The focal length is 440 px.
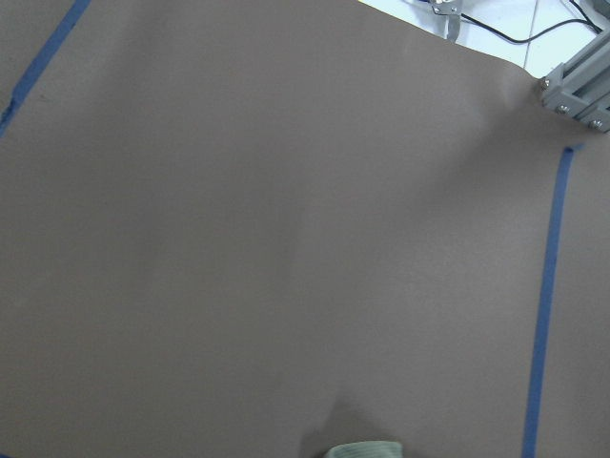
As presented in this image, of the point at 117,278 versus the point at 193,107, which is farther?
the point at 193,107

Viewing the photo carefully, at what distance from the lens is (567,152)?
1.235ft

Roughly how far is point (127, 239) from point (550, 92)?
35.4 cm

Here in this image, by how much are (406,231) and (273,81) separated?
152 millimetres

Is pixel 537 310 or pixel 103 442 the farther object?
pixel 537 310

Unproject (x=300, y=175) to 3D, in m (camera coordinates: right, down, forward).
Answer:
(-0.003, -0.041, 0.320)

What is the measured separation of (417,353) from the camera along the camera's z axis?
0.30 meters

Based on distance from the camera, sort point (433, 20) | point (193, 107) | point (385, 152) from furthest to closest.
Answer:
point (433, 20) → point (385, 152) → point (193, 107)

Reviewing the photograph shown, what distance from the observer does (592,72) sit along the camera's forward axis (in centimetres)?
34.0

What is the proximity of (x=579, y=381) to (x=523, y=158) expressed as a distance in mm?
175

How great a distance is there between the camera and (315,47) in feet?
1.17

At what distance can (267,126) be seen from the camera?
12.86 inches

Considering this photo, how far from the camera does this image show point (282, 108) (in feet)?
1.09

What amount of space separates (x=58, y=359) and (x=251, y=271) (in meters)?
0.12

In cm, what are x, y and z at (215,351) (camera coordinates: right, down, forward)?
(-5.5, 7.4, 27.3)

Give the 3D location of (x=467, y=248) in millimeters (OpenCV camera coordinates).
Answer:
(120, 13, 330)

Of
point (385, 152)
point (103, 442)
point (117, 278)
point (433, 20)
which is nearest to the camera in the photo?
point (103, 442)

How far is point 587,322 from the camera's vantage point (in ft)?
1.09

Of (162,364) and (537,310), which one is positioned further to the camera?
(537,310)

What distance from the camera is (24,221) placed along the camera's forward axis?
10.76 inches

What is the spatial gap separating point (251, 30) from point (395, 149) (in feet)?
0.48

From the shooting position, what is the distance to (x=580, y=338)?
1.072 feet

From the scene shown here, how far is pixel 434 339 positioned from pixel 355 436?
8.3 cm
